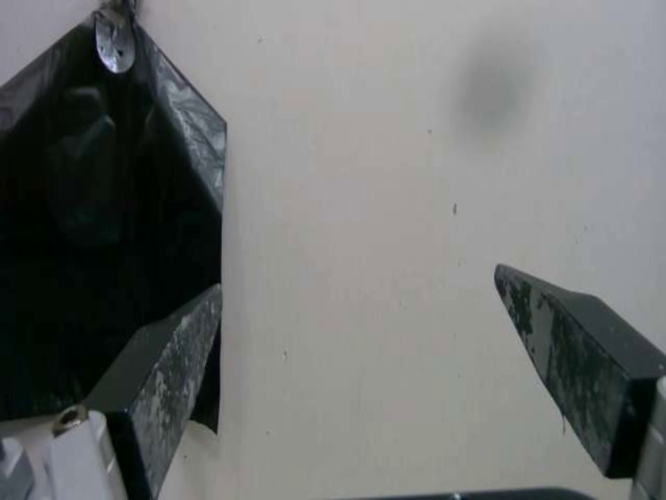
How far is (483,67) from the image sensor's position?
17.94 inches

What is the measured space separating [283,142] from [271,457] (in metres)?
0.309

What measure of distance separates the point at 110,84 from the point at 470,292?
0.491 metres

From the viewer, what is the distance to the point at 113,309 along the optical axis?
1.322 ft

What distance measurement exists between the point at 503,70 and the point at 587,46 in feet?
0.414

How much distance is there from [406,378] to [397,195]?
0.185m

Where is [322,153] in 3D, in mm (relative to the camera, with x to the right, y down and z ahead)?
(-14, -97, 440)

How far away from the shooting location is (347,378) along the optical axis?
1.472 ft

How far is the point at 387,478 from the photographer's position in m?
0.455

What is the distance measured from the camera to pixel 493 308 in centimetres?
46.3

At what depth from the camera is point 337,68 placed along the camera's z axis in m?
0.440

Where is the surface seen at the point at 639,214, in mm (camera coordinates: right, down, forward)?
(438, -42, 479)

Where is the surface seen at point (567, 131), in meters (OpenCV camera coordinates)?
(0.326, -0.127, 0.467)

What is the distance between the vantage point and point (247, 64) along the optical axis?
16.92 inches

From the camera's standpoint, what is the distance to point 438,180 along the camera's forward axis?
454mm

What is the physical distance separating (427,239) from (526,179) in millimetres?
155

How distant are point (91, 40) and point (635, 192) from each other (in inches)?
28.64

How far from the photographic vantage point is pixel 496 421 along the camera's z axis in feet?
1.530
